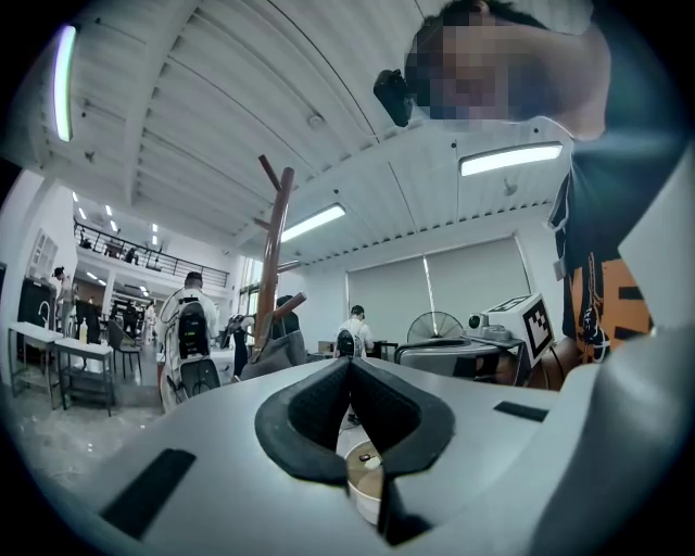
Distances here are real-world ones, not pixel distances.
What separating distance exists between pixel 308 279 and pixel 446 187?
3.564 metres

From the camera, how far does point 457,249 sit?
2.683 m

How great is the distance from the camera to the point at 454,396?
56 millimetres

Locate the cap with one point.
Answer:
(292, 320)

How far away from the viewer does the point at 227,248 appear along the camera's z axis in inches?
104.68

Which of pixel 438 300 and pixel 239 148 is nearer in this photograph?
pixel 239 148

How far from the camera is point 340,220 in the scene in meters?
2.579

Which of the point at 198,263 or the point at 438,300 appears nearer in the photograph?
the point at 438,300

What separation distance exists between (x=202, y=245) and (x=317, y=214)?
564.9 centimetres

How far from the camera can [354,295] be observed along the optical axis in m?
3.630

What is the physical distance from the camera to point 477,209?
214.9cm

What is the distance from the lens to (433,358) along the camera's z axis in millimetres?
139

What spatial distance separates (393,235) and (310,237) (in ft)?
5.234

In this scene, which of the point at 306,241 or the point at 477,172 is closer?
the point at 477,172

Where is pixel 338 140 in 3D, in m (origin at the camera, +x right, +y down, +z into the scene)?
(-0.103, -1.300, 1.296)

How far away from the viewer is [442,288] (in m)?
2.744

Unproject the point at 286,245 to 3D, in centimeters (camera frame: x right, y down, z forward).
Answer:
(-132.5, -65.3, 329.5)

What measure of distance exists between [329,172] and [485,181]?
2018 mm
